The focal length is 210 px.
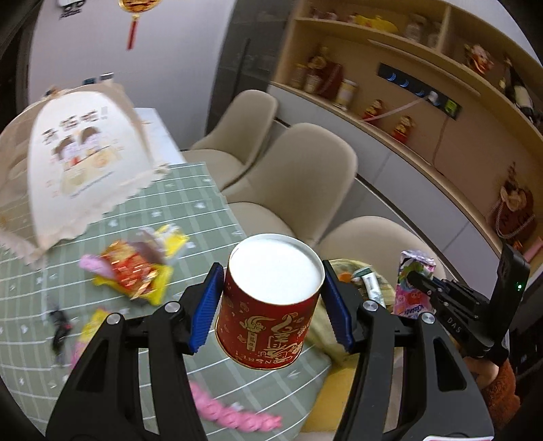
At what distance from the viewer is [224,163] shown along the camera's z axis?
1226 millimetres

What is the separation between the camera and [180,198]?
44.1cm

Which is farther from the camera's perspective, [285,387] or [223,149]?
[223,149]

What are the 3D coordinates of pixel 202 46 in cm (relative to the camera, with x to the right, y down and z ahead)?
(-58.3, -149.0, 129.9)

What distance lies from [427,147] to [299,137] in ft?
2.101

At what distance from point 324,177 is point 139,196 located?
2.104 feet

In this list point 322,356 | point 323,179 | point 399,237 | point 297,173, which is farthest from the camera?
point 297,173

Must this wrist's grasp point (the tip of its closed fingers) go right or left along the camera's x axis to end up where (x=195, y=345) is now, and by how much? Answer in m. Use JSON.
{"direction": "left", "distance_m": 0.028}

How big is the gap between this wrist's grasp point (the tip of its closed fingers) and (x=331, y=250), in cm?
33.1

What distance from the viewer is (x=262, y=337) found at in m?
0.101

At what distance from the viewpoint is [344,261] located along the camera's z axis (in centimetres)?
42.5

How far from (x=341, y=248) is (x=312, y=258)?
1.111ft

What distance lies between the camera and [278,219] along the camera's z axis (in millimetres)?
1001

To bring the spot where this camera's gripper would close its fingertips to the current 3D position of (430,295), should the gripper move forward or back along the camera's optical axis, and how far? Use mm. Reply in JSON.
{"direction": "forward", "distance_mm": 44}

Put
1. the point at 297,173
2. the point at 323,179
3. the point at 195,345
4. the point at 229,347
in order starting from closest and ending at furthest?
1. the point at 195,345
2. the point at 229,347
3. the point at 323,179
4. the point at 297,173

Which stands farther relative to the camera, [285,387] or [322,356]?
[322,356]

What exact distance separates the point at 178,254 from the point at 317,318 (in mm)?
257

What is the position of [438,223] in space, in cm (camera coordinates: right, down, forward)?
(64.1, 2.5, 59.5)

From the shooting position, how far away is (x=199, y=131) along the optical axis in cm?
193.2

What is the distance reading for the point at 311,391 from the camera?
223 mm

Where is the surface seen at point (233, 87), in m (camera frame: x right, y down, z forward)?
(-0.276, -1.010, 1.385)

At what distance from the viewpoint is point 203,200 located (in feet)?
1.500

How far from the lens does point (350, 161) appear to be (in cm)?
71.6

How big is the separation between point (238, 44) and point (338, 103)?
96.9cm

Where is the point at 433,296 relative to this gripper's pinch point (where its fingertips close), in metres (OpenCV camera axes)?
(0.185, 0.056, 0.037)

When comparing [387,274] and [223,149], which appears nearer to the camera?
[387,274]

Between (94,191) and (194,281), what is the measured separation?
29.6cm
